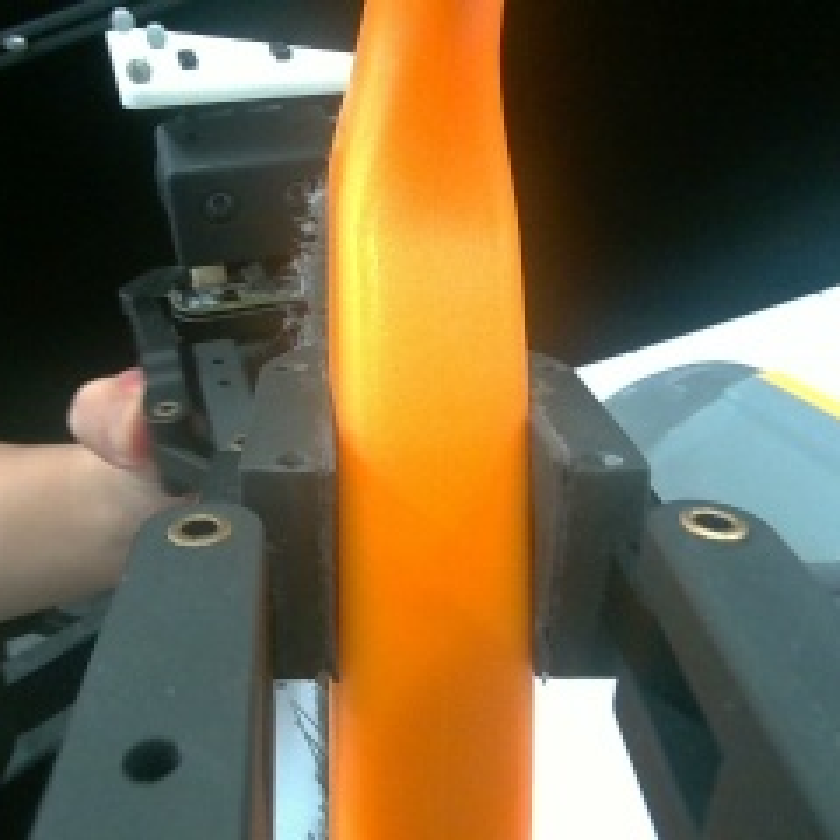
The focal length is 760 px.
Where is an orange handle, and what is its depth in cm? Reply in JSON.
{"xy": [432, 691], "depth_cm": 8.4}
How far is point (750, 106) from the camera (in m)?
1.06
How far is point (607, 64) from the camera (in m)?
1.01
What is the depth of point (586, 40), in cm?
99.9
